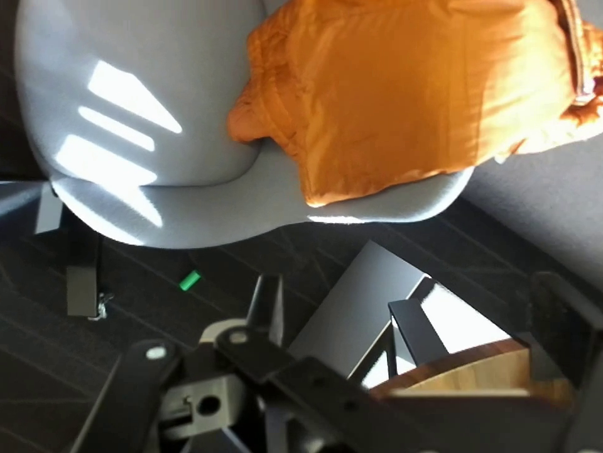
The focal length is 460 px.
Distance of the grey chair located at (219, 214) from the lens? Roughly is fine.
92 centimetres

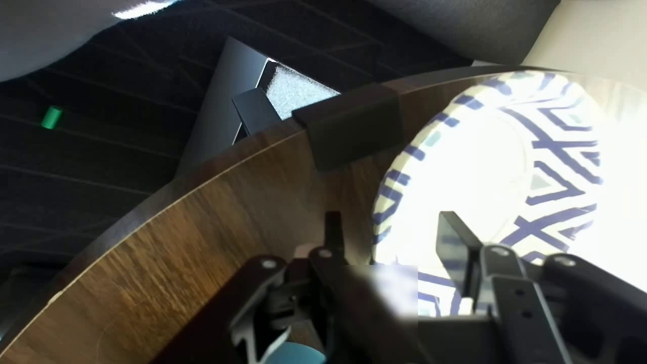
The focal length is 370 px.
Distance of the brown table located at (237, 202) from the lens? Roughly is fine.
18 centimetres

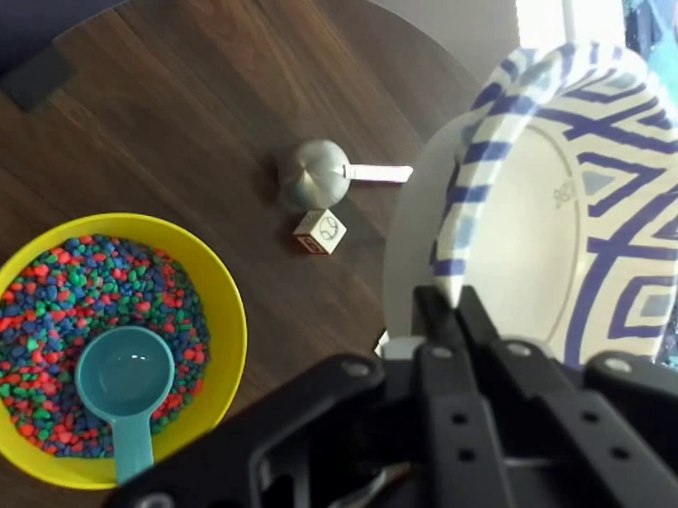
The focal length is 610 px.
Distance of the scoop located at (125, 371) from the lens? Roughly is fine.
42 centimetres

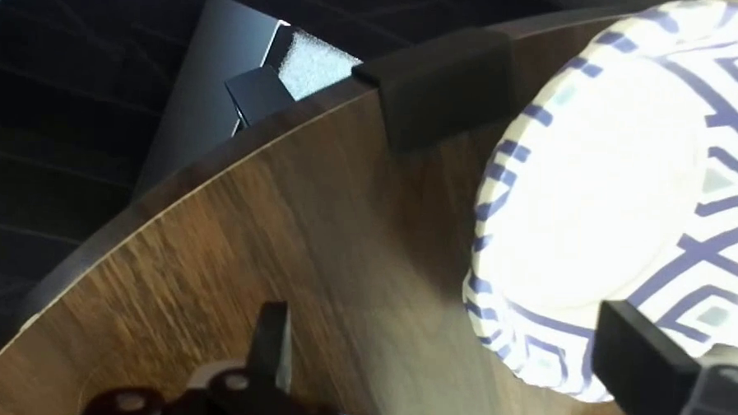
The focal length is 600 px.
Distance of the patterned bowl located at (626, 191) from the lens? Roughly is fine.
26 centimetres

